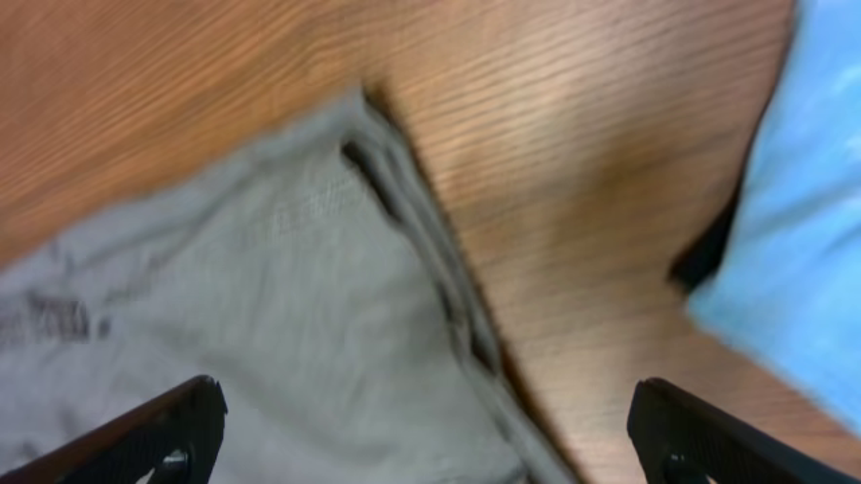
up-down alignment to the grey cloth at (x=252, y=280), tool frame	52 mm down
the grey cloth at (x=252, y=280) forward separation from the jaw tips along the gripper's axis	143 mm
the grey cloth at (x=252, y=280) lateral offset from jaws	100 mm left
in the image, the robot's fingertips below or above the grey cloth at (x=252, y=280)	below
